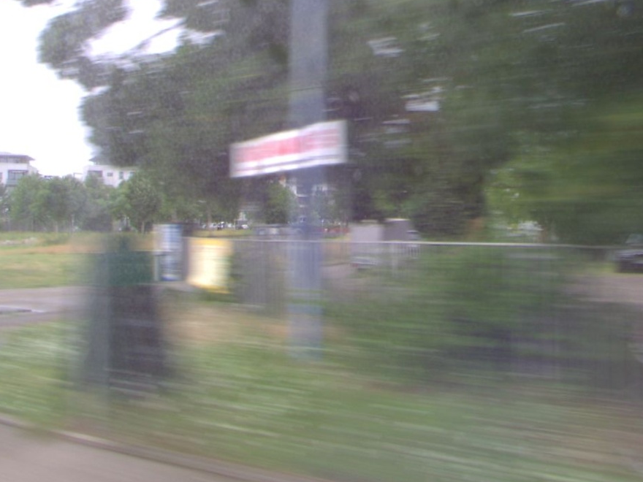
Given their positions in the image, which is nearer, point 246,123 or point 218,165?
point 246,123

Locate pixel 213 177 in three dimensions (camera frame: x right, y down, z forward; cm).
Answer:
(-178, -102, 1203)

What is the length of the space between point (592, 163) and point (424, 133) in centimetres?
526

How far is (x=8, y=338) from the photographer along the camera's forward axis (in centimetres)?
936

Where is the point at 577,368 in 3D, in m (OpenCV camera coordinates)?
(2.29, 1.09, 6.30)

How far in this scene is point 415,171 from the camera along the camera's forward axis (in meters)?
10.6

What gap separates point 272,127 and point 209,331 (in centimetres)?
291

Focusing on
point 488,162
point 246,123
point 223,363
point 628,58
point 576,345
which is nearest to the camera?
point 628,58

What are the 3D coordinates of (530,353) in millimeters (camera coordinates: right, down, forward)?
(1791, 926, 6070)

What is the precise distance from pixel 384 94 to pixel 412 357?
4922mm

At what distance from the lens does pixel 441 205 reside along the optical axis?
23.2m

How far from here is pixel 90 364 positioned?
4826 millimetres

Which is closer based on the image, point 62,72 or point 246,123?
point 246,123

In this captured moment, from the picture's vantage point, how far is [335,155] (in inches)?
321

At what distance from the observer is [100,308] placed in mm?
4872

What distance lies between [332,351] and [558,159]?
2610mm

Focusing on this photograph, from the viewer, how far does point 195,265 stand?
41.0 ft

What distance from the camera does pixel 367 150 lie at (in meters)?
9.70

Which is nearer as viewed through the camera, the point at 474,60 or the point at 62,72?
the point at 474,60

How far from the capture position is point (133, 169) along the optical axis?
13.1 m

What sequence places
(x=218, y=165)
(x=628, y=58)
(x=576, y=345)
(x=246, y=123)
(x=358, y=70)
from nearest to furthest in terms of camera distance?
(x=628, y=58), (x=576, y=345), (x=358, y=70), (x=246, y=123), (x=218, y=165)

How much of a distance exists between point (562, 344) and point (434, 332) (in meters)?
1.06

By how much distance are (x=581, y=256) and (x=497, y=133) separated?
1133 mm
